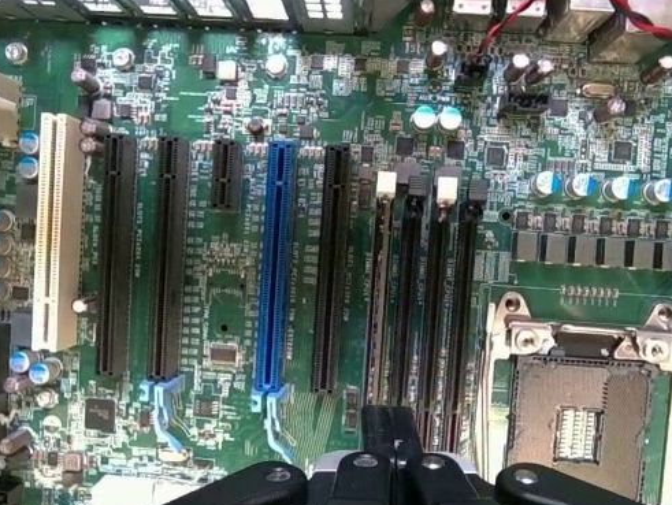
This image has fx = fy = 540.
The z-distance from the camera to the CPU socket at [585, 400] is 19.6 centimetres.
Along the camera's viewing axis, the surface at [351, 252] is 20.2 centimetres out.
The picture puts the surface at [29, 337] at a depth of 20.7 centimetres.
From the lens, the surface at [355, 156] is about 20.3 centimetres away.
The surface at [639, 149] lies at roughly 19.6 centimetres from the camera.
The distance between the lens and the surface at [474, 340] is 19.9 centimetres.
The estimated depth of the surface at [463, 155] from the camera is 20.0 centimetres.
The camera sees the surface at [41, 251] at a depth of 19.4 centimetres.
